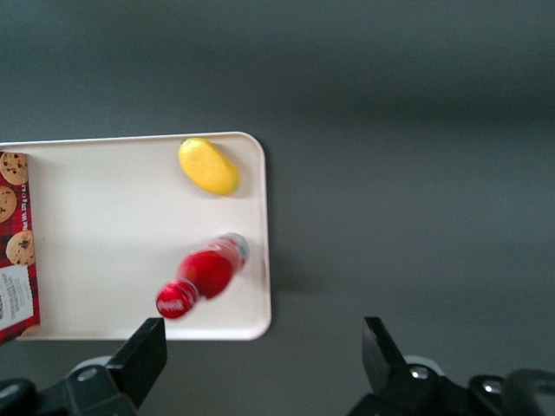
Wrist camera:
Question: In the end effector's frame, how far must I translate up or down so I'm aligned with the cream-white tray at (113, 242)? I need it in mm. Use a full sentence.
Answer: In the tool frame, the vertical correction needed to align with the cream-white tray at (113, 242) is 29 mm down.

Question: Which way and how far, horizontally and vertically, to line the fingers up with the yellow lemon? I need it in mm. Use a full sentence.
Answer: The alignment correction needed for the yellow lemon in the gripper's frame is 75 mm to the left and 71 mm up.

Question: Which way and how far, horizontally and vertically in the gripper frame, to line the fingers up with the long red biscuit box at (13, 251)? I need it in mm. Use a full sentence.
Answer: To center the long red biscuit box at (13, 251) on the tool axis, the gripper moves 329 mm to the left and 35 mm down.

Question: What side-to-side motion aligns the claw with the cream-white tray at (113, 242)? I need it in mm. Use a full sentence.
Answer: To be in line with the cream-white tray, the fingertips should slide 217 mm to the left.

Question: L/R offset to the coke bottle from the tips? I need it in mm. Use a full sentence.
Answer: Taken left-right from the claw, the coke bottle is located 58 mm to the left.

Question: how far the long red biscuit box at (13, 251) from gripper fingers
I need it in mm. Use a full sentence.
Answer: From the fingertips, the distance to the long red biscuit box comes to 419 mm.

